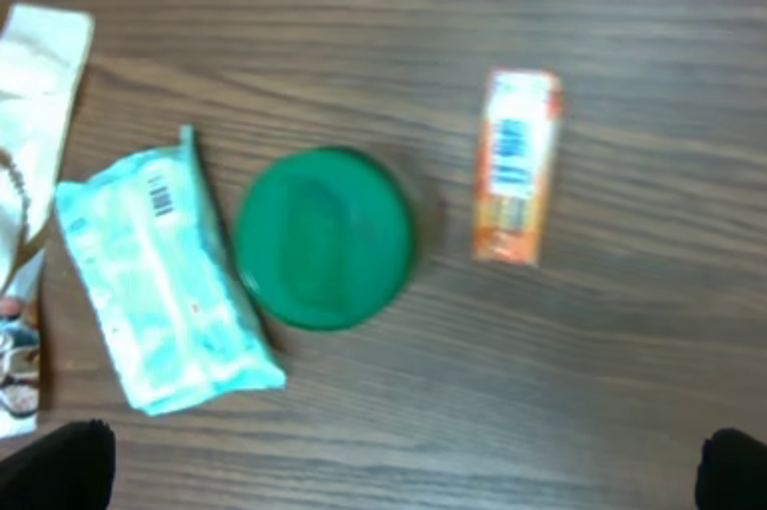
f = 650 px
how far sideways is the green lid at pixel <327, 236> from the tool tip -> Left 2.9 centimeters
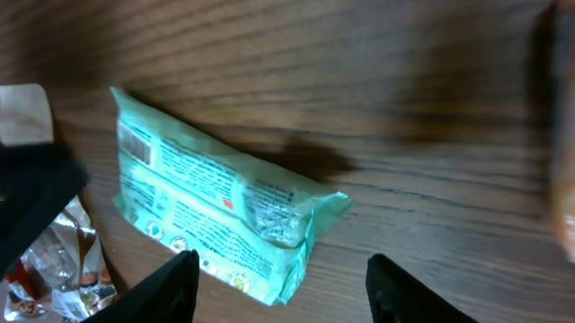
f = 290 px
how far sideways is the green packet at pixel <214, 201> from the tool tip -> Left 3.3 centimeters
